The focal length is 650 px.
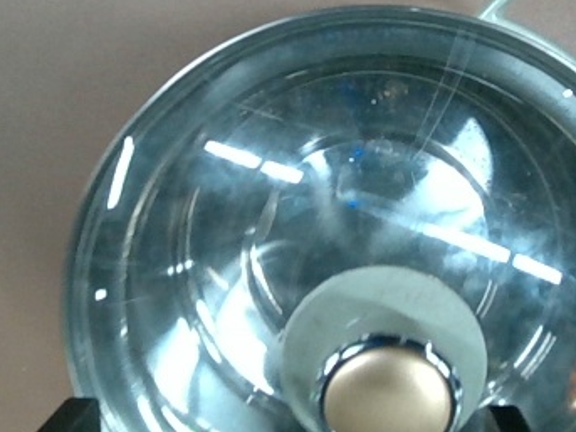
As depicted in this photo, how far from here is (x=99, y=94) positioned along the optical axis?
14.73 inches

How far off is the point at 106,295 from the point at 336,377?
11.3cm

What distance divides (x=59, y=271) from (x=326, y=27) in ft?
0.830

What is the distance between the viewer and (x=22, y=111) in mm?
381

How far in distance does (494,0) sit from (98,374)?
26.6 cm

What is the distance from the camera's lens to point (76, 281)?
254 mm

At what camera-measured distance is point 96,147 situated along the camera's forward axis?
38.1 cm

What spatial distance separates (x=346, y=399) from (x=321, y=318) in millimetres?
27

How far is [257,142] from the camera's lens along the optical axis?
0.292 m

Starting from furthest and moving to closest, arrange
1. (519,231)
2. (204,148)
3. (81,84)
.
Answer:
(81,84) → (519,231) → (204,148)

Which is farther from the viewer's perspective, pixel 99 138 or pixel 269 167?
pixel 99 138

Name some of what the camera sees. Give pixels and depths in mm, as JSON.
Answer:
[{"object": "coppery knob", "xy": [388, 402], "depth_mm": 188}, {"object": "lid", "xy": [296, 202], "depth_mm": 333}]

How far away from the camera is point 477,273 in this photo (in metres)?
0.321

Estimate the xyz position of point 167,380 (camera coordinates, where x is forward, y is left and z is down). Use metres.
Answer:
(0.285, 0.051, 0.070)

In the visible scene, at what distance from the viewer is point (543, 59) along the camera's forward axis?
21.9 centimetres

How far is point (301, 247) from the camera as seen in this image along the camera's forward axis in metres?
0.337

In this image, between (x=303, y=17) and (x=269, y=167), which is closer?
(x=303, y=17)

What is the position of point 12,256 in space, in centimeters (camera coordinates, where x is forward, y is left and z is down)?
(40.2, 16.4, 2.4)
